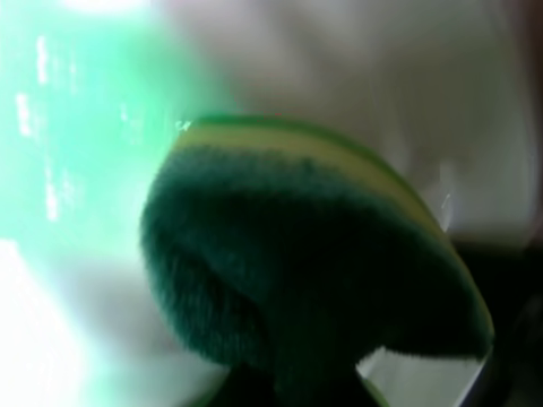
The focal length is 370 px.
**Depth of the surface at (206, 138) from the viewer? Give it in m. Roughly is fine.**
Approx. 0.08 metres

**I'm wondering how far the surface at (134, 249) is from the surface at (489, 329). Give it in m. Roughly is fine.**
Approx. 0.09 metres

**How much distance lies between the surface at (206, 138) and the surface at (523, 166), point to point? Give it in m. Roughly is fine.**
Approx. 0.10 metres

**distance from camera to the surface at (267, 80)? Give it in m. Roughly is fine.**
Approx. 0.08 metres

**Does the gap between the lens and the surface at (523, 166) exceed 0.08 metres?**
Yes

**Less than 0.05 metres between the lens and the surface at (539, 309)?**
No

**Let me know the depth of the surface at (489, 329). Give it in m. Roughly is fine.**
Approx. 0.09 metres

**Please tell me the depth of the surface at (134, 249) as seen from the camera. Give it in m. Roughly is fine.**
Approx. 0.08 metres

